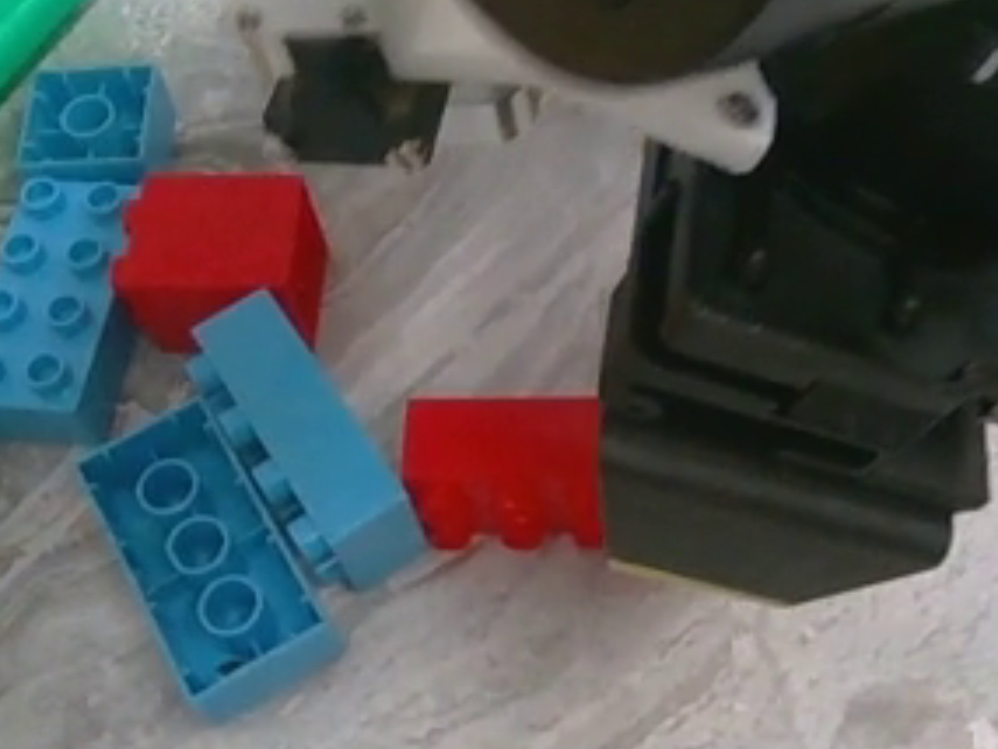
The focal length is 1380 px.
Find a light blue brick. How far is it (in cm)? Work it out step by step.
Location: (47, 351)
Edges: (22, 440), (87, 182)
Apparent span = √((87 - 22)² + (440 - 182)²) = 266 px
Real span ≈ 6.4 cm
Depth = focal length × real span / apparent span = 1380 × 6.4 / 266 = 33.2 cm
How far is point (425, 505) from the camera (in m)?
0.29
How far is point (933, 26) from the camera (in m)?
0.16
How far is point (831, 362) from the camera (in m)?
0.18
